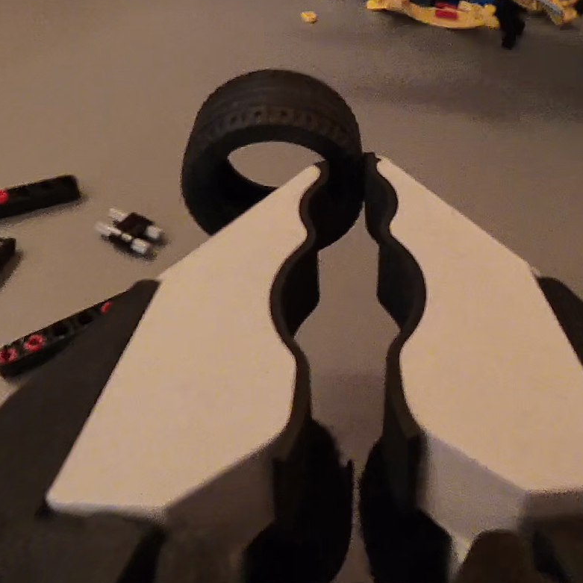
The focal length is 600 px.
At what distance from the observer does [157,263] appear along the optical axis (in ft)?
0.771

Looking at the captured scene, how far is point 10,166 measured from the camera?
25.8 cm

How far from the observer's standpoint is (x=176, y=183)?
0.861ft

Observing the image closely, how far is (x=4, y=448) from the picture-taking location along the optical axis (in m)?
0.076
